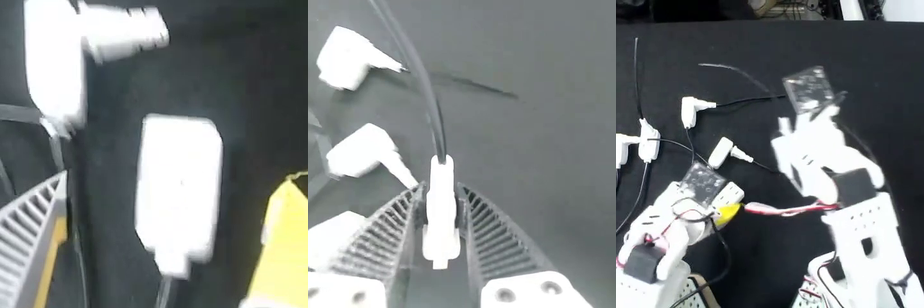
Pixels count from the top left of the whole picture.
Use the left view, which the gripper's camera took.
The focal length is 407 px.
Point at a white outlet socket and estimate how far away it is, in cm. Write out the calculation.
Location: (178, 177)
Edge pixels: (171, 278), (184, 117)
Apparent size = √((184 - 171)² + (278 - 117)²) = 162 px
Physical size ≈ 6.7 cm
Distance from the camera = focal length × physical size / apparent size = 407 × 6.7 / 162 = 16.8 cm
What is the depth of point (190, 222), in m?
0.162
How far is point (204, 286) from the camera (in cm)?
16.7
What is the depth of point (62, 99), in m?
0.186
